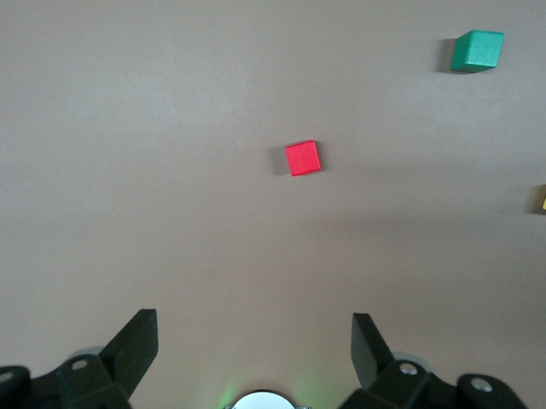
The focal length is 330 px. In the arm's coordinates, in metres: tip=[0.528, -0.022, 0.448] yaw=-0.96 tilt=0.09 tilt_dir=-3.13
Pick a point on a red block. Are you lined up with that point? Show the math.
Red block: at (303, 157)
Where the gripper would land: (282, 201)
Gap right in the picture ≈ 0.037 m
Gap up in the picture ≈ 0.083 m
Picture right, in the arm's axes = (cos(yaw), sin(yaw)) = (cos(-0.96), sin(-0.96)) = (0.574, -0.819)
Picture up, in the arm's axes = (-sin(yaw), cos(yaw)) = (0.819, 0.574)
Move = gap right · picture right + gap up · picture up = 0.037 · (0.574, -0.819) + 0.083 · (0.819, 0.574) = (0.089, 0.017) m
Target = tip + move = (0.528, -0.022) + (0.089, 0.017) = (0.617, -0.005) m
Length of the move = √(0.089² + 0.017²) = 0.091 m
Lined up (within 0.02 m)? 0.091 ≥ 0.02, so no
